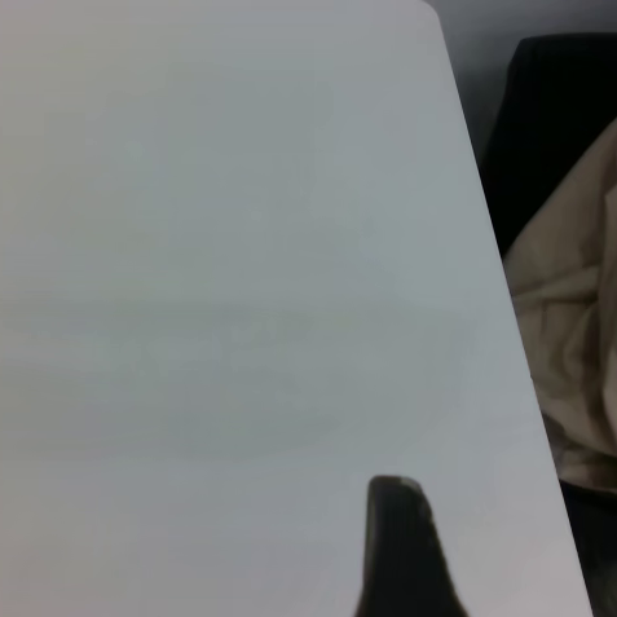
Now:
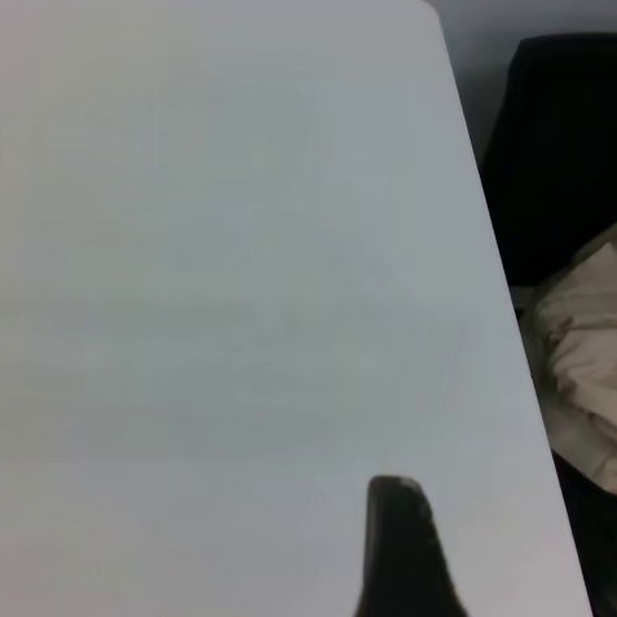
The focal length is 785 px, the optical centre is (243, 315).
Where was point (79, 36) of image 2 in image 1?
[80, 36]
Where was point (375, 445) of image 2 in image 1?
[375, 446]
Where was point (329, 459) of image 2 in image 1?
[329, 461]
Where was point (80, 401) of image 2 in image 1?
[81, 402]
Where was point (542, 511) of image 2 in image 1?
[542, 513]
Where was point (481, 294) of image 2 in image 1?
[481, 295]
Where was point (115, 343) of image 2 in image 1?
[116, 344]
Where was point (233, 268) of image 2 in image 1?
[234, 269]
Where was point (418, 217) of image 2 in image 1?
[418, 219]
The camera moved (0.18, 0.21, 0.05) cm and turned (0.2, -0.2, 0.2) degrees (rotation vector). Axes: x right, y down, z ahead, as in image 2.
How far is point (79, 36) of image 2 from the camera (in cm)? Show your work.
Match in image 1: (80, 36)
Lens distortion: small
With the camera's turn undone = (80, 36) rotated by (-0.2, 0.2, -0.2) degrees = (82, 40)
Disparity in y = 40 - 36 = 4 px, too small to triangulate
Depth ≈ 66.6 cm
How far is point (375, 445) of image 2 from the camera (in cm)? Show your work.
Match in image 1: (375, 446)
Lens distortion: small
With the camera's turn undone = (375, 446) rotated by (-0.2, 0.2, -0.2) degrees = (378, 448)
Disparity in x = 378 - 375 = 3 px, too small to triangulate
Depth ≈ 50.0 cm
